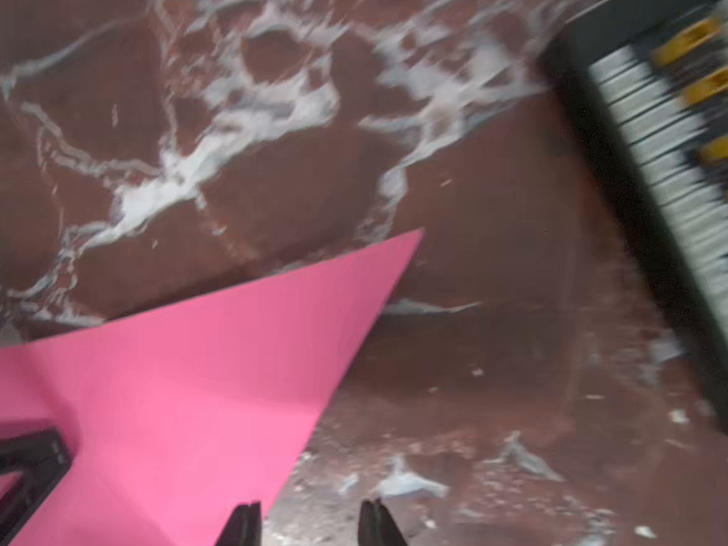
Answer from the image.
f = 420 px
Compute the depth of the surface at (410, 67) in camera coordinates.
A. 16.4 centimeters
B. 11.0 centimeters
A
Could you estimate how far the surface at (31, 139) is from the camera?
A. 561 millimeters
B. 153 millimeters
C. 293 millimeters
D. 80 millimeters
B
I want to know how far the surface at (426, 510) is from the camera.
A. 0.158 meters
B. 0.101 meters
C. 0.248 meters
A
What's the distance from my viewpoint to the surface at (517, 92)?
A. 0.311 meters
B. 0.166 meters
B
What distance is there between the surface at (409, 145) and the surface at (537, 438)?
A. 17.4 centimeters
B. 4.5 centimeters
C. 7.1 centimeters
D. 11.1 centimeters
D
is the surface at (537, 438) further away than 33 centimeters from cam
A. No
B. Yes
A
